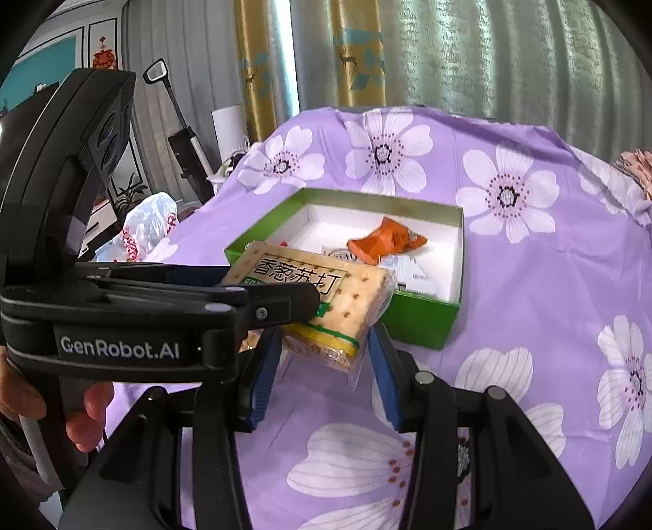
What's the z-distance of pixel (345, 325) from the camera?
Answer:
11.3 cm.
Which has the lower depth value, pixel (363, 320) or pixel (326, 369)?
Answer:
Pixel (363, 320).
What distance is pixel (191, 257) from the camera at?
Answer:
40.0 cm.
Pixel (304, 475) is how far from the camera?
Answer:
14.5 cm.
